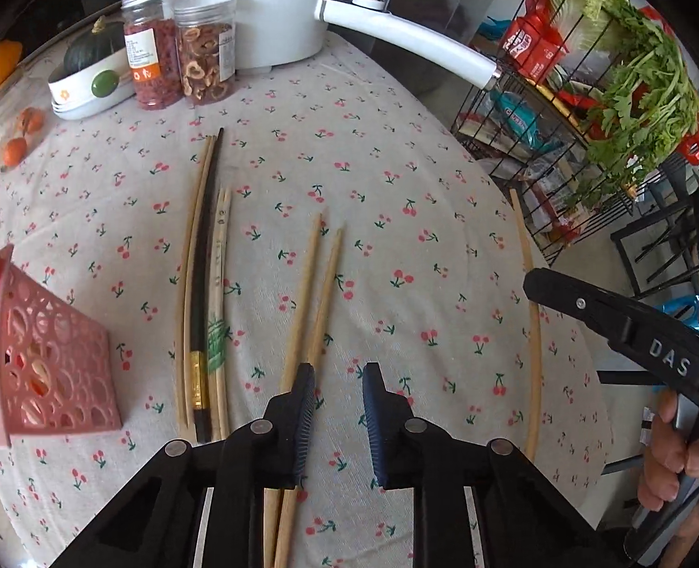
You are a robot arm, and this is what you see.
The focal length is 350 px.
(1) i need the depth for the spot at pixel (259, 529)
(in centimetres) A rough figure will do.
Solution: It's roughly 4 cm from the lens.
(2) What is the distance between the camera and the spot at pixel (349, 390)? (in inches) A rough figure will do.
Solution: 6 in, roughly.
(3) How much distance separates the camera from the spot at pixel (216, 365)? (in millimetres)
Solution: Looks like 144 mm.
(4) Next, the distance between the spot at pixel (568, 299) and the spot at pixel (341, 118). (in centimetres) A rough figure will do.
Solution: About 26 cm, straight-line.
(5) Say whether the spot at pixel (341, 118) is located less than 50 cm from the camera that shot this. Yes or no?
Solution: Yes
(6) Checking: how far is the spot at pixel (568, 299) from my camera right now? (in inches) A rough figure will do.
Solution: The depth is 5 in.
